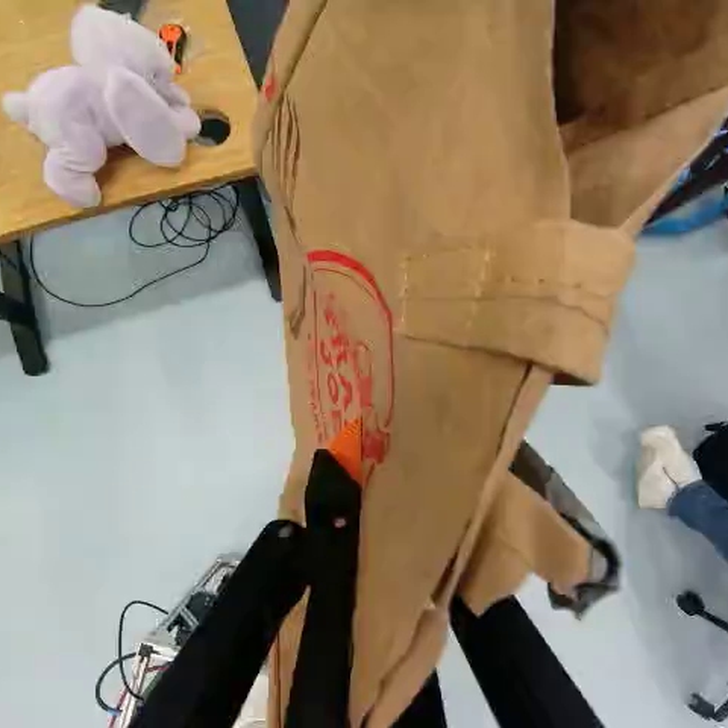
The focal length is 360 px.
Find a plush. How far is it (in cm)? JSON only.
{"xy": [119, 97], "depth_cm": 52.4}
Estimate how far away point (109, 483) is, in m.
1.239
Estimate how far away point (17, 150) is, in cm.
64.8
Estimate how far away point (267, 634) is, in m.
0.109
